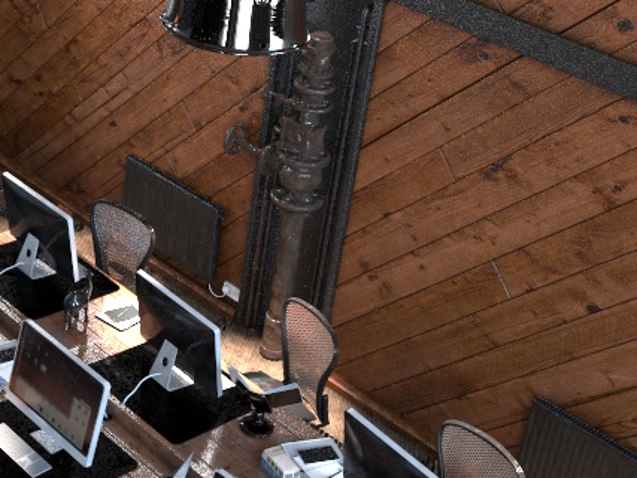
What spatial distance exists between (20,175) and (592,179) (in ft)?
17.8

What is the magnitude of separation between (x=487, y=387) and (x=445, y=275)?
725 mm

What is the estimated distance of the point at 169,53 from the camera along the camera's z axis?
30.5 ft

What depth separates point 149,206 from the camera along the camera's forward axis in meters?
9.78

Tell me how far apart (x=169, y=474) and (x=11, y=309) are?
1.73m

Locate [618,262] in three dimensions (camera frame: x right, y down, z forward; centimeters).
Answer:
(161, 12, 725)

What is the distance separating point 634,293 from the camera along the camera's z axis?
7233mm

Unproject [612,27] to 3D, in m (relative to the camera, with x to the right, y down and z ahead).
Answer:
(1.51, -1.09, 6.88)

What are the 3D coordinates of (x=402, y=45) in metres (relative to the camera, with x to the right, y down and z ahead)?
(0.49, -1.14, 7.85)

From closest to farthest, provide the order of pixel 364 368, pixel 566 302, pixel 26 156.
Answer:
pixel 566 302
pixel 364 368
pixel 26 156

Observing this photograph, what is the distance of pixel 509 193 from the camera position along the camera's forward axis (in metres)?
7.61

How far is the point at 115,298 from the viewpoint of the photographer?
8.20 metres

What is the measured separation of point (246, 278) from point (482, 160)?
232cm

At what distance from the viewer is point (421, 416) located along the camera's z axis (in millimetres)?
8565

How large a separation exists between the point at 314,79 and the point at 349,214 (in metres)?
0.91

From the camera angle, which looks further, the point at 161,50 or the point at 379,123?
the point at 161,50

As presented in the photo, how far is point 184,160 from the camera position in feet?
31.2

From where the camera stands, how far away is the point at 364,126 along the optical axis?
8.22 meters

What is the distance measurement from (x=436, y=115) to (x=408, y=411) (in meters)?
2.02

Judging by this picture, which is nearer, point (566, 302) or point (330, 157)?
point (566, 302)

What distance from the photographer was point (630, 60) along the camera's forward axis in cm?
686

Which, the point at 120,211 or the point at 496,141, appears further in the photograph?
the point at 120,211

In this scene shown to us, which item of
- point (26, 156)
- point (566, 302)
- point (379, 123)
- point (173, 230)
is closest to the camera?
point (566, 302)
